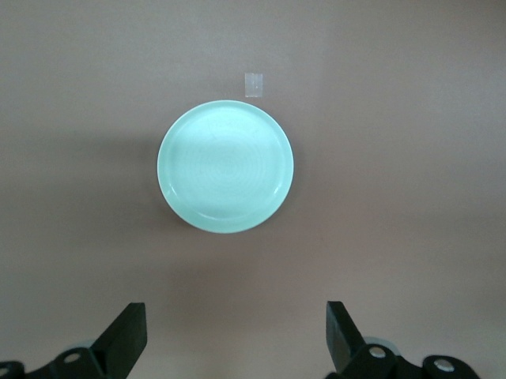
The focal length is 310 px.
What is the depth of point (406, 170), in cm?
48.4
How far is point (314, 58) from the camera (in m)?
0.41
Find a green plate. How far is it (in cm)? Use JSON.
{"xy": [225, 157], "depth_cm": 42.9}
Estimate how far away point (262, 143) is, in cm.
43.1
